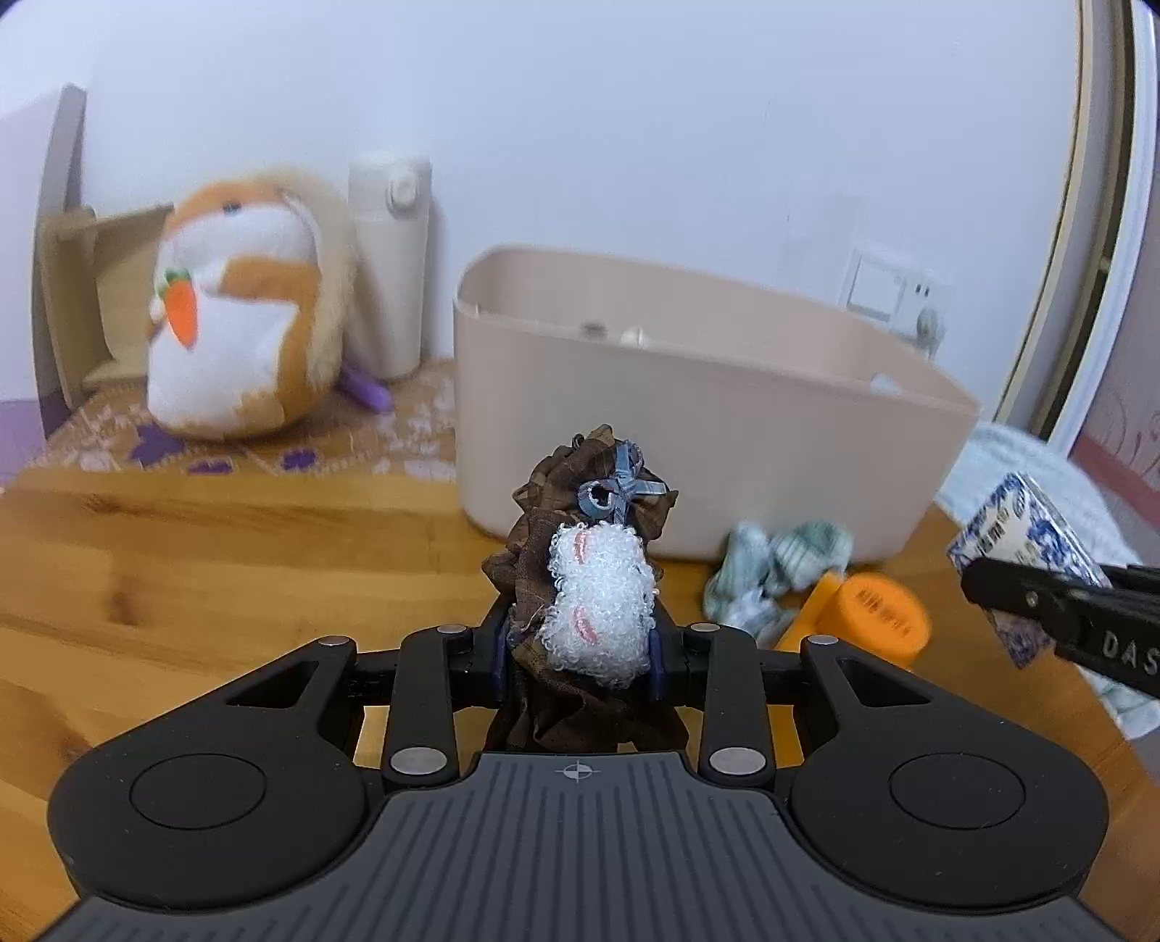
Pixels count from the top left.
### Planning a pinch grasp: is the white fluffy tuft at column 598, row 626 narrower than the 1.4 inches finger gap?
yes

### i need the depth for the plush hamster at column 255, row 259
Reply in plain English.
The depth is 10.1 inches.

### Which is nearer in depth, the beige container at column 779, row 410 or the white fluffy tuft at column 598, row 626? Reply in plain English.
It's the white fluffy tuft.

